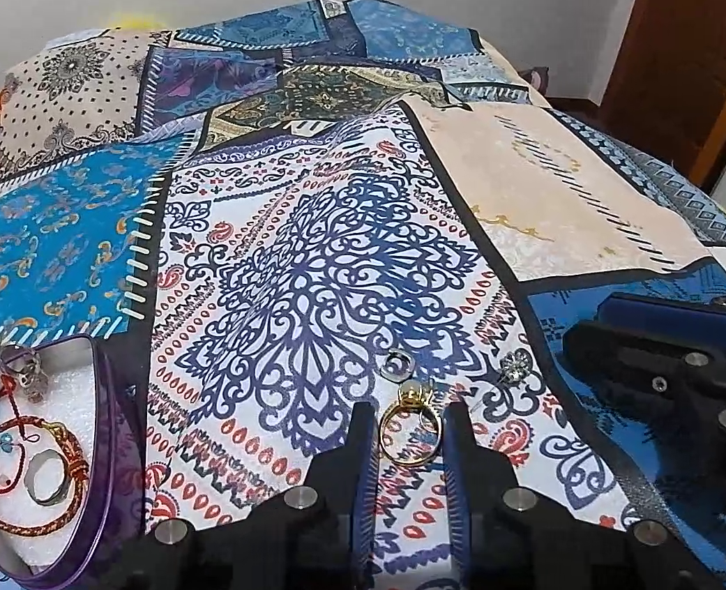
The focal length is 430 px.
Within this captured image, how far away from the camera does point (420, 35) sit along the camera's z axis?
61.0cm

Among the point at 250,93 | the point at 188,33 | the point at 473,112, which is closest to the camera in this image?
the point at 473,112

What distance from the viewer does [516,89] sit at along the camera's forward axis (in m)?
0.518

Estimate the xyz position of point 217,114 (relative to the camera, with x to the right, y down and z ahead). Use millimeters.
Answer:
(-148, -178, 382)

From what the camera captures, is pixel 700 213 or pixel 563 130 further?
pixel 563 130

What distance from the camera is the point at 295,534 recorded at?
0.070 metres

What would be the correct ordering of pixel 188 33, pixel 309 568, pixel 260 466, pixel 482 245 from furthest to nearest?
pixel 188 33
pixel 482 245
pixel 260 466
pixel 309 568

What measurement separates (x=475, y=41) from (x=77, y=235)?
2.195 feet

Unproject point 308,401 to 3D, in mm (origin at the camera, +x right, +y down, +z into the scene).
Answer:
(-16, 31, 123)

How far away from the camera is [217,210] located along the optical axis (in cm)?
24.3

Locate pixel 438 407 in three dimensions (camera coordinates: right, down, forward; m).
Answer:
(0.022, 0.033, 0.122)

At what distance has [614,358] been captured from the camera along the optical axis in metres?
0.108

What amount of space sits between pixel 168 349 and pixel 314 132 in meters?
0.193

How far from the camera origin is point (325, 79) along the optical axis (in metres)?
0.419

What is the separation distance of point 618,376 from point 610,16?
226.2cm

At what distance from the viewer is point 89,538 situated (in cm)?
9.6

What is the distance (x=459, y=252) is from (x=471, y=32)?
65.5cm

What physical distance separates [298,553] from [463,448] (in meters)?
0.047

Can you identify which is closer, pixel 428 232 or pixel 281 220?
pixel 428 232

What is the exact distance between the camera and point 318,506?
7.6 centimetres

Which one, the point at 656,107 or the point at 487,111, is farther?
the point at 656,107

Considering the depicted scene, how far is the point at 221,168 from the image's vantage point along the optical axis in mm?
266

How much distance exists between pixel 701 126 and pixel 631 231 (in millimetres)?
1642
